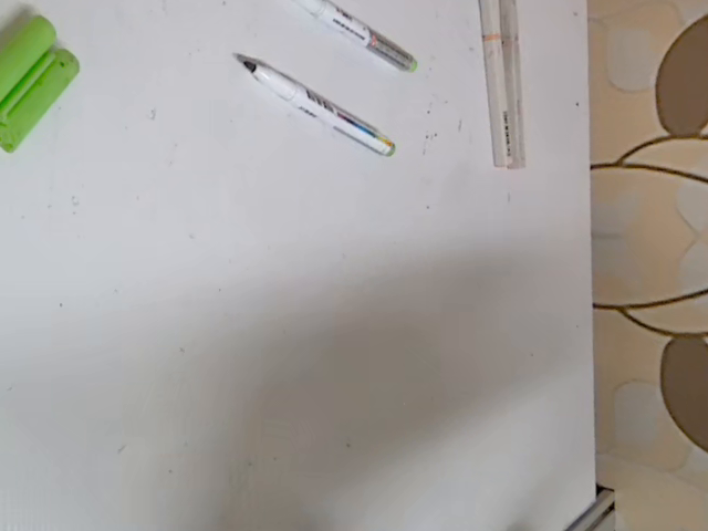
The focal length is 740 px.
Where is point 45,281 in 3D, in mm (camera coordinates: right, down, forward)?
(-117, 6, 263)

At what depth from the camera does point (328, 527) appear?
0.419 metres

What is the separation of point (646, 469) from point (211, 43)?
69.6 centimetres

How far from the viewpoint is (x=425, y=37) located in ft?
1.654

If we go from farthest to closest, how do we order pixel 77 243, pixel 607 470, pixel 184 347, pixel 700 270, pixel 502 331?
pixel 607 470 > pixel 700 270 > pixel 502 331 > pixel 184 347 > pixel 77 243

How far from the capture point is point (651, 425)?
0.845 metres

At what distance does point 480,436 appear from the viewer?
0.583 metres

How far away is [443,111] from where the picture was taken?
0.527 metres

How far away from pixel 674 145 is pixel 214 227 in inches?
24.42

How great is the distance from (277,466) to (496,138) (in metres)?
0.321

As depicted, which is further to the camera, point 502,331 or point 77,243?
point 502,331

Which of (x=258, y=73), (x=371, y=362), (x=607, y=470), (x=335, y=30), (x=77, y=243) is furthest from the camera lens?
(x=607, y=470)

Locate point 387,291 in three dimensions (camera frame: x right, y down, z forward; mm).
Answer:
(16, 14, 468)

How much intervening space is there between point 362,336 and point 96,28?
0.234 m

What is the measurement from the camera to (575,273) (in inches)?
29.66

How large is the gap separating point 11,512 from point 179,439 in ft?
0.274

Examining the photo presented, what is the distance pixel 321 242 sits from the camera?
1.342 ft

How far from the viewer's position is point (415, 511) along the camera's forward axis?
50.1 centimetres

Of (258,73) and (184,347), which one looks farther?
(258,73)

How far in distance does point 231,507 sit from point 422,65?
0.962 ft

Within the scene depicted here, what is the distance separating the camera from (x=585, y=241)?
0.775 metres

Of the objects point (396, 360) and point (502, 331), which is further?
point (502, 331)

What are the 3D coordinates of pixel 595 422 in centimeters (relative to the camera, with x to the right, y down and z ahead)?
(25.2, 15.7, 87.5)
